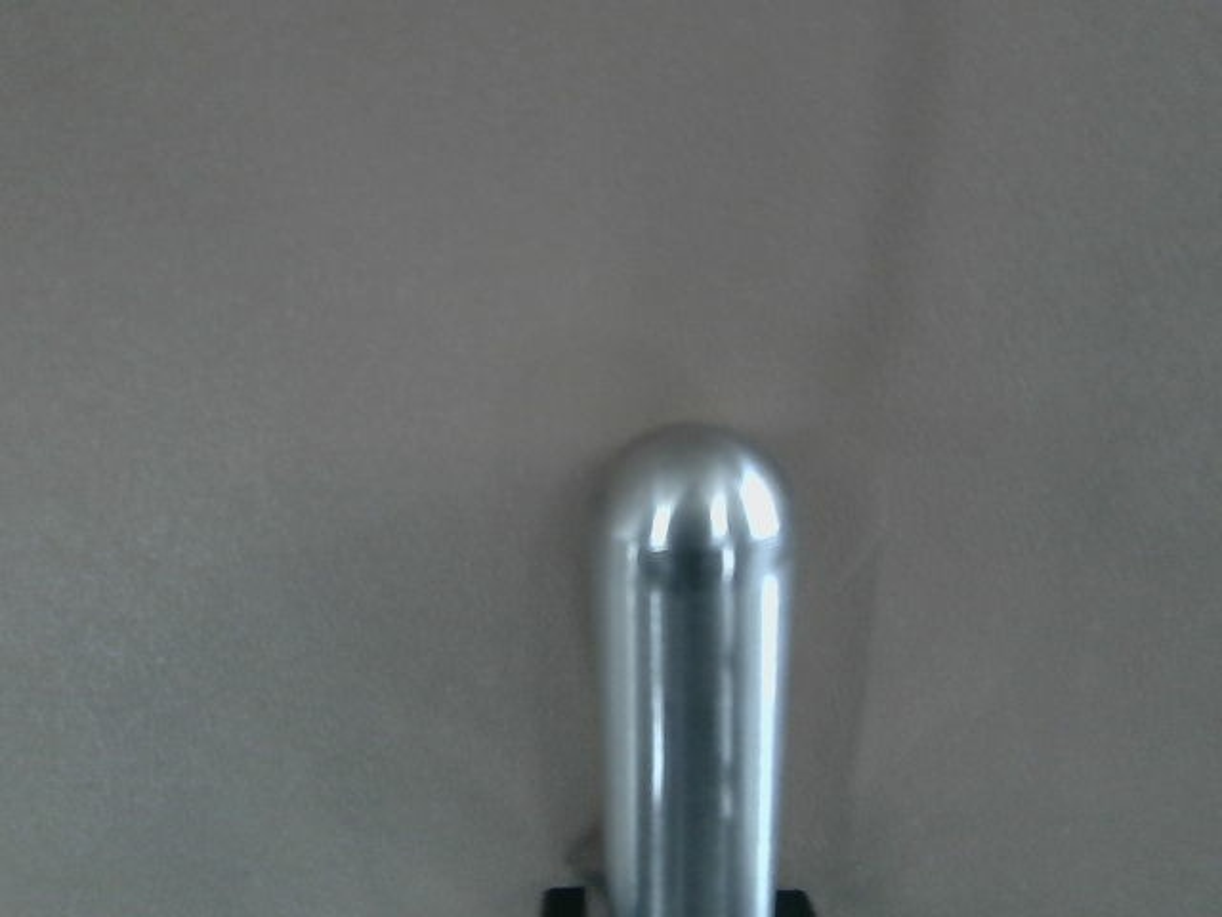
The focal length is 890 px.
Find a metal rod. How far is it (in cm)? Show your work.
Location: (694, 535)
Edges: (602, 671), (783, 671)
Size in pixels = 783 − 602 = 181 px
True size ≈ 2.5 cm
Depth = focal length × true size ÷ size in pixels = 890 × 2.5 ÷ 181 = 12.3 cm
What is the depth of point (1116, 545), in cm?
12.0
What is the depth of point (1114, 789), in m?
0.14
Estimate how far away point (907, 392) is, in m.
0.11
